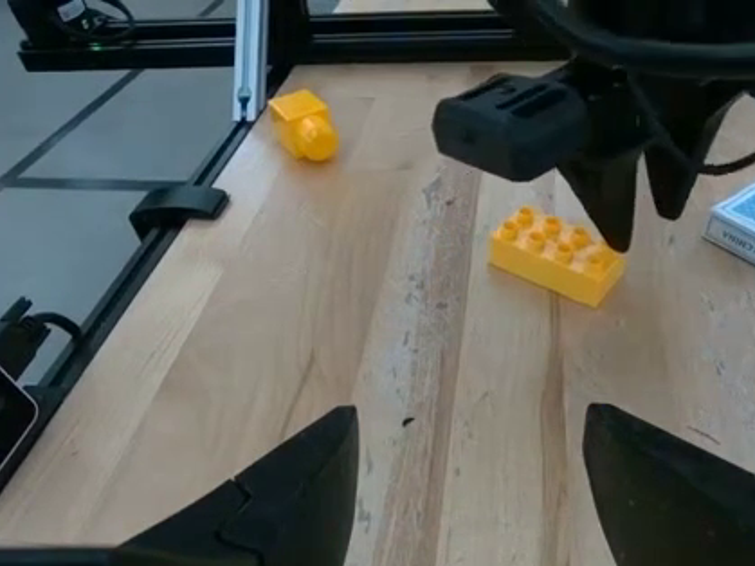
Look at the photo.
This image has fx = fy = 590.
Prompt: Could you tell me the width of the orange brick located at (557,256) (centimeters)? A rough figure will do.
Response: 4 cm

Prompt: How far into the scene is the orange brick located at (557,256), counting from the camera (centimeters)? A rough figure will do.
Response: 29 cm

